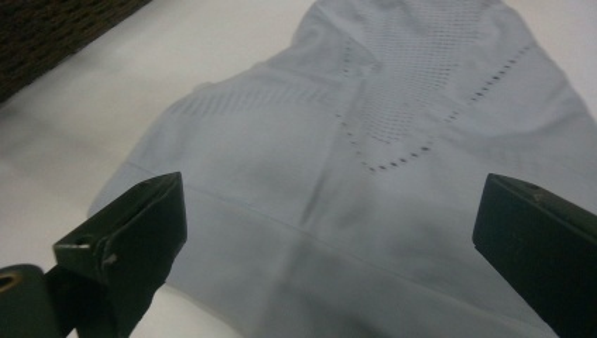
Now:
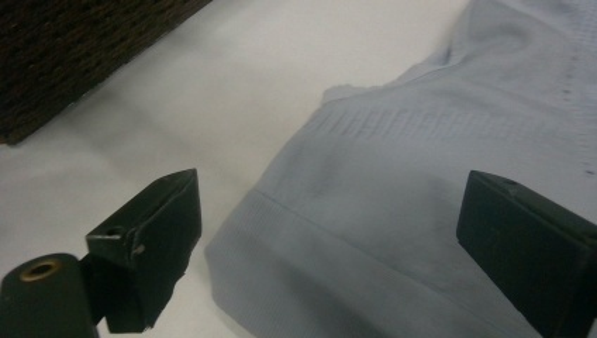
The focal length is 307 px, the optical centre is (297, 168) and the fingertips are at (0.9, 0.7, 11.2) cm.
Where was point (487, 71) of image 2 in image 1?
[287, 59]
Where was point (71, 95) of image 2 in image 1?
out of view
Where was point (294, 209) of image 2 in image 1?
[154, 171]
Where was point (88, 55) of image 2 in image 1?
out of view
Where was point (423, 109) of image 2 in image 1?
[245, 90]
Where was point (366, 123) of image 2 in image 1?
[209, 105]
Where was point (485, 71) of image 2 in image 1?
[285, 59]
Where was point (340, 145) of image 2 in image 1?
[190, 122]
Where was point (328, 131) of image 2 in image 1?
[181, 113]
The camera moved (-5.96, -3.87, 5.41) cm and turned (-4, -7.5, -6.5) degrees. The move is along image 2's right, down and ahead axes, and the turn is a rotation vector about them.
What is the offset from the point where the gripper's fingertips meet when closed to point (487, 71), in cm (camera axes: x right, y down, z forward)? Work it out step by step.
Same point in image 1: (287, 59)
Lens distortion: small
With the camera's turn undone = (287, 59) rotated by (4, 7.5, 6.5) degrees = (342, 35)
Disparity in x = 342 - 487 = -145 px
Pixels from centre = 342 - 297 = 45 px
Depth = (focal length * move right - pixels from centre * move ahead) / disparity = (307 * (-5.96) - 45 * 5.41) / (-145) = (-1829.72 - 243.45) / (-145) = -2073.17 / (-145) = 14.3 cm
Right of the camera = (x - centre x) * depth / focal length = (487 - 297) * 14.3 / 307 = 8.9 cm
Down from the camera = (y - centre y) * depth / focal length = (71 - 168) * 14.3 / 307 = -4.5 cm
From the fingertips = (right, down, depth) - fingertips = (8.9, -4.5, 14.3) - (0.9, 0.7, 11.2) = (8.0, -5.2, 3.1) cm
Between the fingers? no
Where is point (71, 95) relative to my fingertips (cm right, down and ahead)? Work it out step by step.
Same point in image 1: out of view, so can't triangulate
Estimated depth ~ 24.2 cm
Right of the camera ~ -18.1 cm
Down from the camera ~ -5.9 cm
From the fingertips = (right, down, depth) - fingertips = (-18.1, -5.9, 24.2) - (0.9, 0.7, 11.2) = (-19.0, -6.6, 13.0) cm
Between the fingers? no
